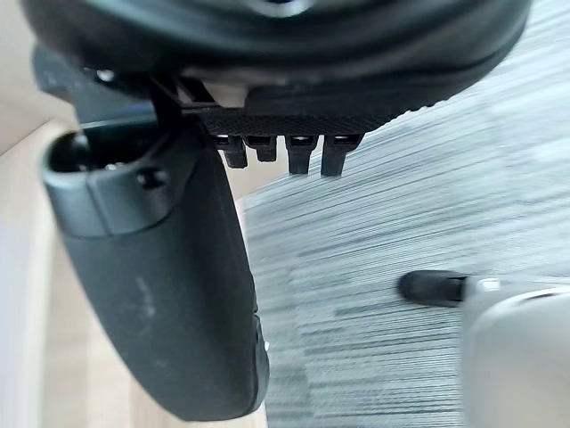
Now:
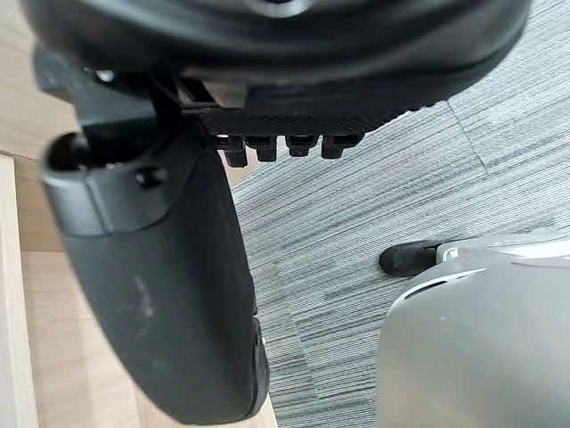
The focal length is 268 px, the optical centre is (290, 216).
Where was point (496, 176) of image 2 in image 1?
[535, 215]
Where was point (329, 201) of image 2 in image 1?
[354, 215]
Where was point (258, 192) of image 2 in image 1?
[282, 195]
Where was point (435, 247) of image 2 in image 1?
[460, 278]
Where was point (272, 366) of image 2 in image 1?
[270, 374]
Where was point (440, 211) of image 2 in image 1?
[469, 243]
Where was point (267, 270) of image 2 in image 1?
[280, 276]
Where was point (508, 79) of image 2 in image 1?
[559, 119]
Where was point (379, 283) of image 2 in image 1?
[395, 307]
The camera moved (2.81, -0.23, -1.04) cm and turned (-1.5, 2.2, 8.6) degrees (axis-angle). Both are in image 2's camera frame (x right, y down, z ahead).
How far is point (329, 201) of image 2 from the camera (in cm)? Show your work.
Same point in image 1: (354, 215)
Lens distortion: small
With the camera's turn undone = (354, 215) rotated by (1.5, -2.2, -8.6) degrees = (342, 199)
Disparity in x = 342 - 329 = 13 px
Pixels from centre = 342 - 290 = 52 px
Depth = (focal length × move right - pixels from centre × move ahead) / disparity = (268 × 2.81 - 52 × (-1.04)) / 13 = (753.08 - (-54.08)) / 13 = 807.16 / 13 = 62.1 cm
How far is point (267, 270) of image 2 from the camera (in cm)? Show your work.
Same point in image 1: (280, 276)
Lens distortion: small
With the camera's turn undone = (280, 276) rotated by (1.5, -2.2, -8.6) degrees = (278, 270)
Disparity in x = 278 - 267 = 11 px
Pixels from centre = 278 - 290 = -12 px
Depth = (focal length × move right - pixels from centre × move ahead) / disparity = (268 × 2.81 - (-12) × (-1.04)) / 11 = (753.08 - 12.48) / 11 = 740.6 / 11 = 67.3 cm
